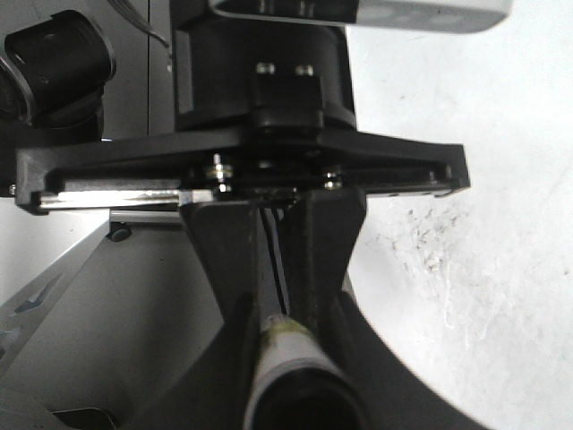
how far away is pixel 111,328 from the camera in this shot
117.9 cm
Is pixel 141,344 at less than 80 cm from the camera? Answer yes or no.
no
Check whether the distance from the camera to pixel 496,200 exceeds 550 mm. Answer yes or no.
no
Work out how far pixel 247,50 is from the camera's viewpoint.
14.2 cm
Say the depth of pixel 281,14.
13.3 cm
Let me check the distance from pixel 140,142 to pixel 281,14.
5.9 cm
